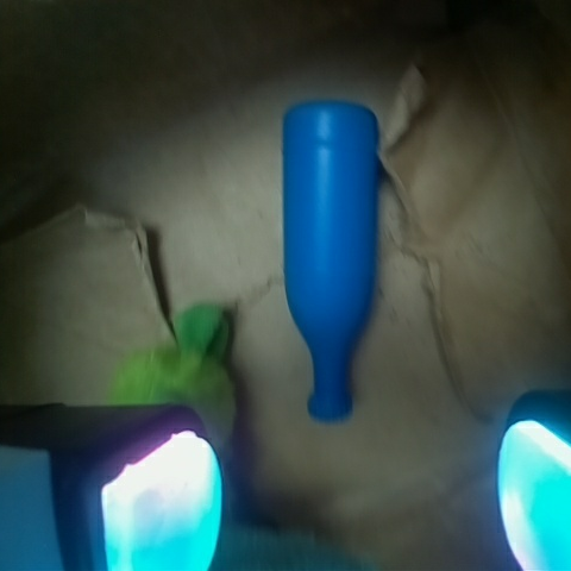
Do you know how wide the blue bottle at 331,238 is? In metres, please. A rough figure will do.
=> Somewhere near 0.03 m.
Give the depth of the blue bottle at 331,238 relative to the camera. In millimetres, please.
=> Around 133 mm.
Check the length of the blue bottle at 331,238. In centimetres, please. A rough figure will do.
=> Probably 11 cm.
